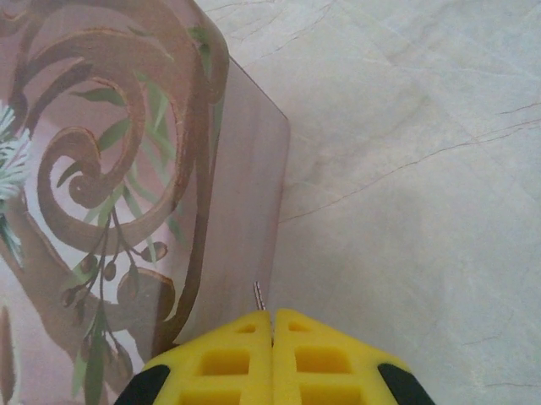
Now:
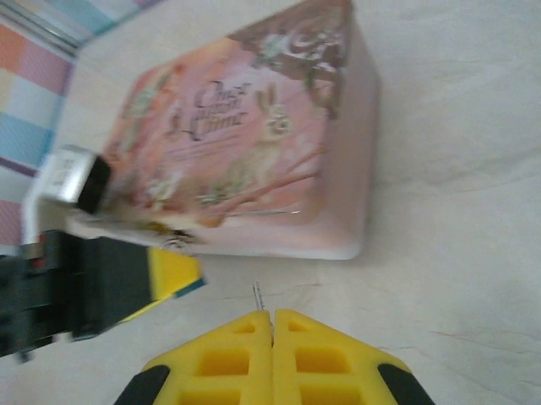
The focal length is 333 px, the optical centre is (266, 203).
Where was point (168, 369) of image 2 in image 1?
on the gripper
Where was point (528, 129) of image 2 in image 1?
[360, 105]
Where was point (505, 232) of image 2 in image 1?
[360, 274]
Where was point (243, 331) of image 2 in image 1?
on the gripper
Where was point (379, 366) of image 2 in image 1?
on the gripper
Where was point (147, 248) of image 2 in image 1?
out of view
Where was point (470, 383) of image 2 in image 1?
out of view
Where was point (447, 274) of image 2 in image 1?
hidden
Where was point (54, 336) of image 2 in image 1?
out of view
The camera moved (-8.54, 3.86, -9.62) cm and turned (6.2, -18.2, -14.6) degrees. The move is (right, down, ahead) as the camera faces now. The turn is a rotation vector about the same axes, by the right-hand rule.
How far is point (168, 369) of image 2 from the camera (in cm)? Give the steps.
Same point in image 1: it moves with the camera, so can't triangulate
Estimated depth ≈ 6.3 cm
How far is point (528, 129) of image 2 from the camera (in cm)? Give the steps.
Same point in image 1: (360, 105)
Lens distortion: small
Without the rotation = (360, 105) rotated by (-6.2, 18.2, 14.6) degrees = (507, 175)
Disparity in y = 175 − 129 = 46 px
Pixels from centre = 175 − 203 = -28 px
Depth = (focal length × move down − pixels from centre × move ahead) ÷ disparity = (333 × 3.86 − (-28) × (-9.62)) ÷ 46 = (1285.38 − 269.36) ÷ 46 = 1016.02 ÷ 46 = 22.1 cm
